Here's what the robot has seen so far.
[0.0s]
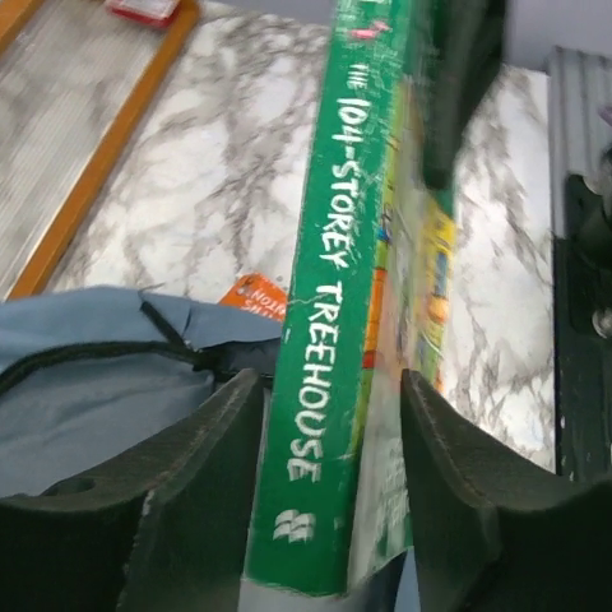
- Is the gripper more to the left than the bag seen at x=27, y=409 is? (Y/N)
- N
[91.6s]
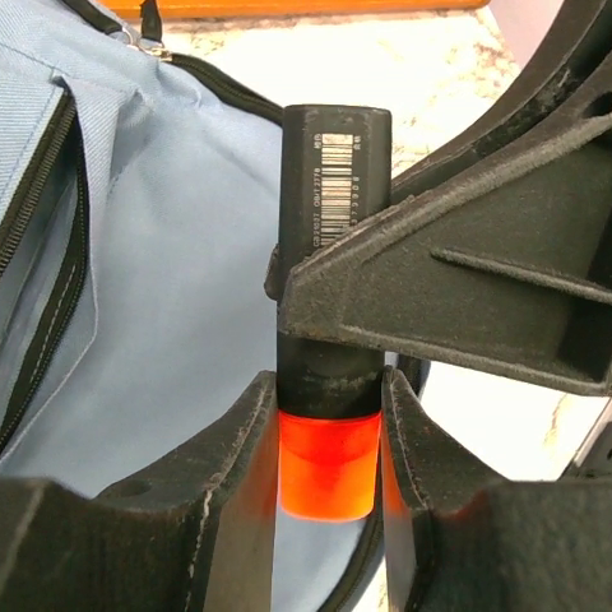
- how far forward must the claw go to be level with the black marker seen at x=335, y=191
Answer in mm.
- 17 millimetres
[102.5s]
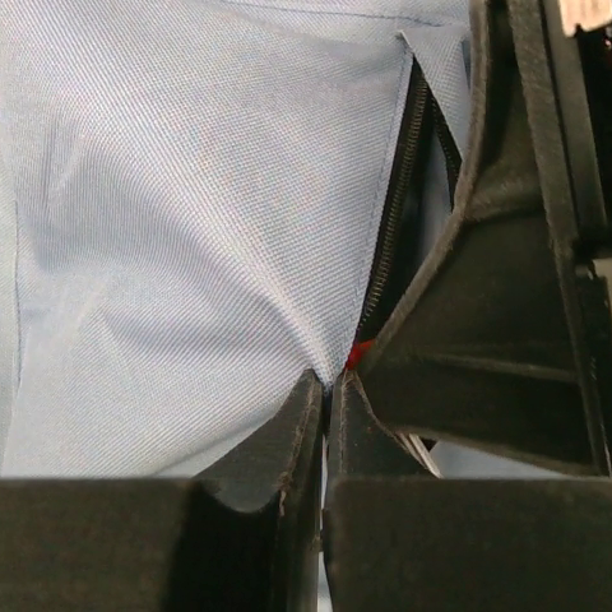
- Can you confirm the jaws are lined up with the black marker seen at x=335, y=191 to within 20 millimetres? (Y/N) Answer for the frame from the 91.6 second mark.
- N
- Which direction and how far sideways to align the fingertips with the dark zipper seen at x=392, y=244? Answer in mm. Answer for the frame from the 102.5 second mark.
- right: 17 millimetres
